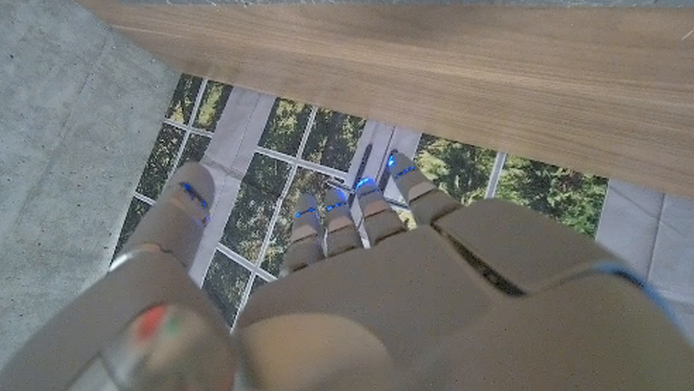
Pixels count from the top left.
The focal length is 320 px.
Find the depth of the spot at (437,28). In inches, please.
10.2 inches, roughly.
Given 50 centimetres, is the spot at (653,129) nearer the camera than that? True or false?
true
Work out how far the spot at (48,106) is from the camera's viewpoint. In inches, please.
24.9 inches or so.
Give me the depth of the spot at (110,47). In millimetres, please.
The depth is 689 millimetres.
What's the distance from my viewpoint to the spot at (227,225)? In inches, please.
I'd say 24.7 inches.
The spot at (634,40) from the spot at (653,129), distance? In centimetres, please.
It comes to 10.9 centimetres.
